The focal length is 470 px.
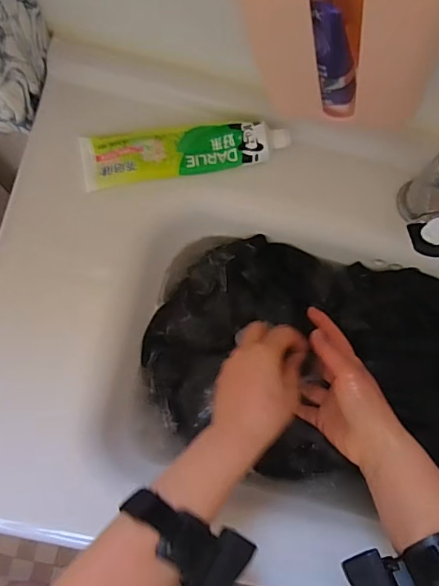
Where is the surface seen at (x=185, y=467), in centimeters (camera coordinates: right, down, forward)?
(-2.6, 13.6, 35.6)

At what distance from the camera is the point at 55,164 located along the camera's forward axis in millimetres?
504

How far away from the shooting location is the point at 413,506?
1.111 feet

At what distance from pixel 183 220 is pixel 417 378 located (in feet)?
0.988

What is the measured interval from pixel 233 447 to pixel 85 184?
0.990 feet

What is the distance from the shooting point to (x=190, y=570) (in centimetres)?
30.9

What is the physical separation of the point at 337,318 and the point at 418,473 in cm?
21.2

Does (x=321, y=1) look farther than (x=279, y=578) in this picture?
No

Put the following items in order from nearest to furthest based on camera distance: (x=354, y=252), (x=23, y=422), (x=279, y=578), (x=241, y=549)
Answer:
(x=241, y=549) → (x=279, y=578) → (x=23, y=422) → (x=354, y=252)

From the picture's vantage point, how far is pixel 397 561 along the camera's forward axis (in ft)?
1.090

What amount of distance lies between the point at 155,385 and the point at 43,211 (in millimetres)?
205

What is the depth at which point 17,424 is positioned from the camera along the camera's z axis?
468 mm

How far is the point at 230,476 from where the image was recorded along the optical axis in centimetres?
35.4

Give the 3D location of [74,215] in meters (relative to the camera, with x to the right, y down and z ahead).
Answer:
(-0.141, -0.074, 0.490)

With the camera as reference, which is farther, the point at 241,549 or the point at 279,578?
the point at 279,578

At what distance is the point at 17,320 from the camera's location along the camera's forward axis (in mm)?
471

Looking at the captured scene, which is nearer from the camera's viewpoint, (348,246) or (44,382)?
(44,382)

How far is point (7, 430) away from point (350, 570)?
34.2 cm

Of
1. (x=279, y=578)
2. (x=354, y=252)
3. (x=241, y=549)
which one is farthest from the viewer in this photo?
(x=354, y=252)

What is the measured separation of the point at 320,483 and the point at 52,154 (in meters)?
0.438

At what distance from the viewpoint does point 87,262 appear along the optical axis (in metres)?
0.487

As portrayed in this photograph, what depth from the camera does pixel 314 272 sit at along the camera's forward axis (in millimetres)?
541

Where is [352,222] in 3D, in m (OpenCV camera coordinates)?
(0.148, -0.076, 0.524)
